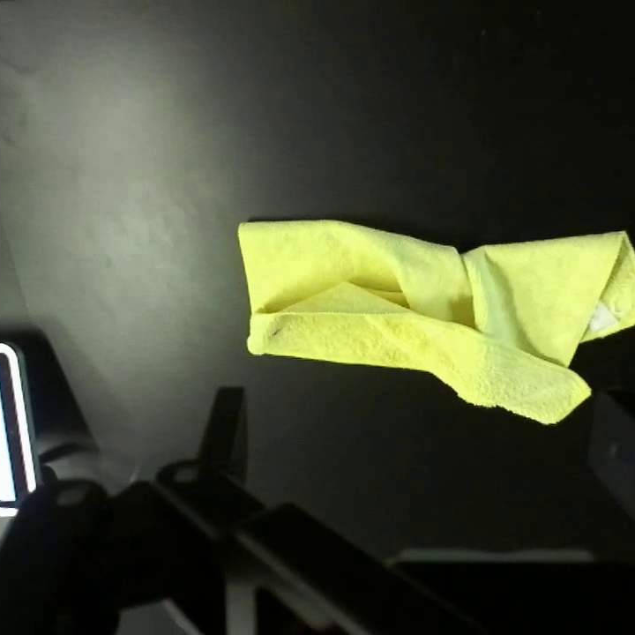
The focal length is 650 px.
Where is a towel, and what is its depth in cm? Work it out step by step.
Position in the image: (429, 339)
Edge pixels: (251, 315), (627, 329)
Size in the image = √((627 - 251)² + (329 - 315)²) = 376 px
Physical size ≈ 32.4 cm
Distance = focal length · physical size / size in the image = 650 · 32.4 / 376 = 56.0 cm
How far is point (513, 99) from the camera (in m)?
0.491
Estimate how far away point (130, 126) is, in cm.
58.7
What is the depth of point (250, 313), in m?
0.632
